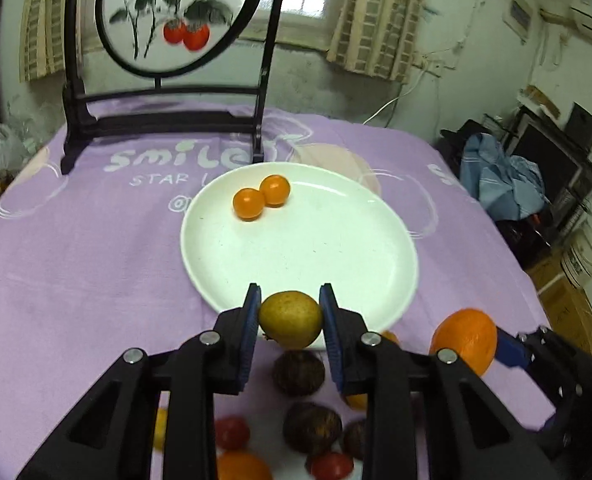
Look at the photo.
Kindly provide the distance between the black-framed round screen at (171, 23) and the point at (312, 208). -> ~343 millimeters
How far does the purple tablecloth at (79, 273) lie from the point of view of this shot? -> ~199 millimeters
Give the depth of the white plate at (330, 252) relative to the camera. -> ~292 millimeters
